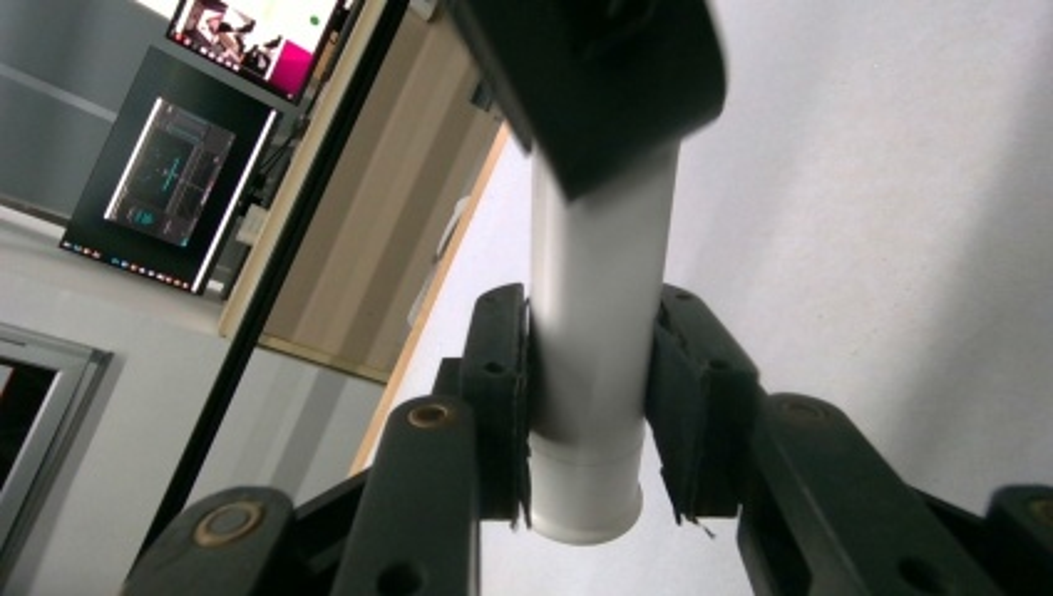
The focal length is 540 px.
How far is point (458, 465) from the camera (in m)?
0.061
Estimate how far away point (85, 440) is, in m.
1.163
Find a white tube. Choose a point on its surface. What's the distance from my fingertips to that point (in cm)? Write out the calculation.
Where the fingertips would meet: pixel (573, 334), depth ≈ 11.4 cm
White tube: pixel (602, 232), depth ≈ 8.1 cm
Forward = object depth − fingertip depth = 8.1 − 11.4 = -3.3 cm
Right of the fingertips ≈ 0.2 cm
Down from the fingertips ≈ -1.7 cm
Total distance = √(forward² + right² + down²) = √((-3.3)² + 0.2² + (-1.7)²) = 3.7 cm
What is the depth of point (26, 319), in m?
1.078
